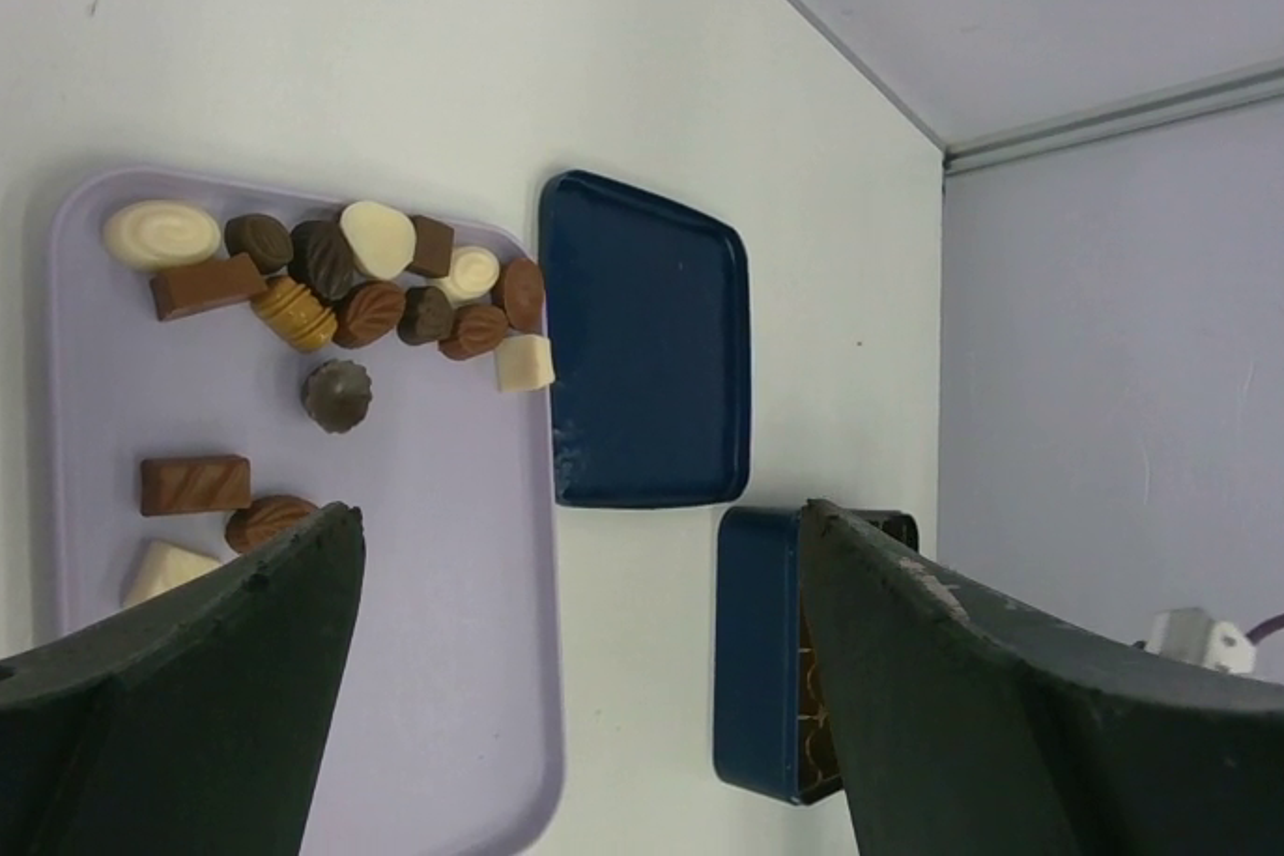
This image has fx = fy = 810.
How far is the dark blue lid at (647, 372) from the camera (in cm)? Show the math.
Real span ≈ 18.9 cm
Edges: (642, 191), (651, 507)
Span in pixels = √((651 - 642)² + (507 - 191)²) = 316 px
Distance = focal length × real span / span in pixels = 810 × 18.9 / 316 = 48.4 cm
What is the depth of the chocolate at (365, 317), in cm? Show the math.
Real span ≈ 3.5 cm
Edges: (339, 344), (397, 286)
Span in pixels = √((397 - 339)² + (344 - 286)²) = 82 px
Distance = focal length × real span / span in pixels = 810 × 3.5 / 82 = 34.6 cm
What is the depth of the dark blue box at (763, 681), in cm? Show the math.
Real span ≈ 17.9 cm
Edges: (736, 509), (782, 799)
Span in pixels = √((782 - 736)² + (799 - 509)²) = 294 px
Distance = focal length × real span / span in pixels = 810 × 17.9 / 294 = 49.3 cm
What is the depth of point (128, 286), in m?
0.284
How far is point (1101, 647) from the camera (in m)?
0.080
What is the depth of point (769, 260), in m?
0.595
